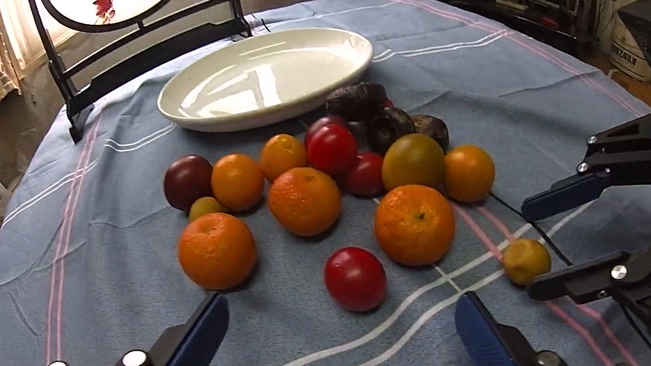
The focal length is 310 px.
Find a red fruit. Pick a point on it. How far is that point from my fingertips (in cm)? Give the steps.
Where the fingertips would meet: pixel (340, 293), depth ≈ 13.1 cm
Red fruit: pixel (355, 278), depth ≈ 13.9 cm
Ahead = object depth - fingertip depth = 13.9 - 13.1 = 0.8 cm
Right of the fingertips ≈ 0.7 cm
Down from the fingertips ≈ -0.5 cm
Straight-line distance = sqrt(ahead^2 + right^2 + down^2) = sqrt(0.8^2 + 0.7^2 + (-0.5)^2) = 1.2 cm
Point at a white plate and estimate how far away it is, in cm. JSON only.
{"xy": [263, 80], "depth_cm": 33.9}
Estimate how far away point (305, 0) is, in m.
1.051
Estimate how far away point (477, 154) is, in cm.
17.8
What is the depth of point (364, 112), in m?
0.216
